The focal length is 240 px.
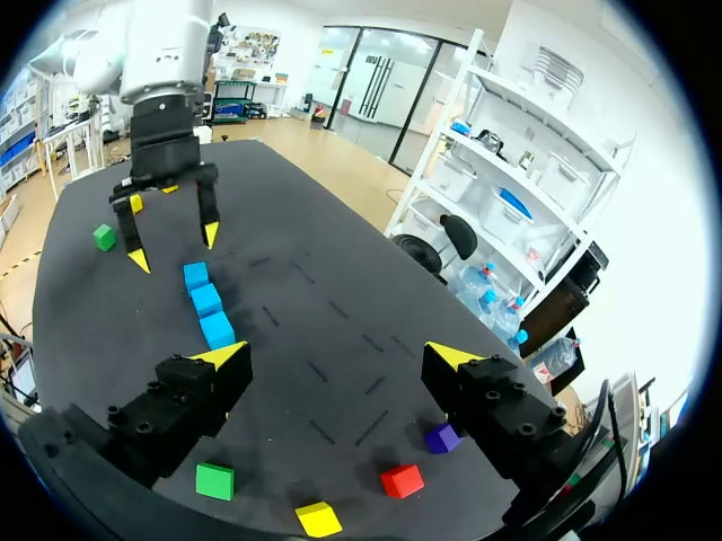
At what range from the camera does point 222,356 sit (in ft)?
0.264

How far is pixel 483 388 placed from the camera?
0.201 ft

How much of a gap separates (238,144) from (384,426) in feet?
2.611

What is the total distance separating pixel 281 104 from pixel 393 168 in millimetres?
2245

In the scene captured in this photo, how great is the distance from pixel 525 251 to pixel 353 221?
4.671 feet

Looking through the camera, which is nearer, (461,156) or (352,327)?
(352,327)

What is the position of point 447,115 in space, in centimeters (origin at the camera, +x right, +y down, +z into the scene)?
(60.2, -87.5, 112.5)

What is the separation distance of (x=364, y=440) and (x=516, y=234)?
137.4 centimetres

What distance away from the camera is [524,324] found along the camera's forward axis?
1.221m

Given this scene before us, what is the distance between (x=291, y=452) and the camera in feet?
0.567

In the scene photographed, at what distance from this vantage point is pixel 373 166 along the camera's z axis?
2.997 meters

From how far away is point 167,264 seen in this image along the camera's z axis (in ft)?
0.903

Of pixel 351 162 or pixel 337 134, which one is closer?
pixel 351 162

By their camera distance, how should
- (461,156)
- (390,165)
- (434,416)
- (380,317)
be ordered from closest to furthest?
(434,416)
(380,317)
(461,156)
(390,165)

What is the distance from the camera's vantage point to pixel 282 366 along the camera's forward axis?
0.240 m

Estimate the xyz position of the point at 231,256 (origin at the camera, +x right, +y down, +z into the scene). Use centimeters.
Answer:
(-17.0, -1.0, 32.8)

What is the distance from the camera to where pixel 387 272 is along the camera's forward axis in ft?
1.344

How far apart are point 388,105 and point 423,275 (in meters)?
3.368

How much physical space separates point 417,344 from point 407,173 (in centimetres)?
326.2

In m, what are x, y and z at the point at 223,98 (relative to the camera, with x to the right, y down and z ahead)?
(-1.865, -2.522, 2.654)

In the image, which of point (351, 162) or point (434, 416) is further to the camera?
point (351, 162)

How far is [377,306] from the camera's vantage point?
1.141ft

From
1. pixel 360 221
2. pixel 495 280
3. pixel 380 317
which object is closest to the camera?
pixel 380 317
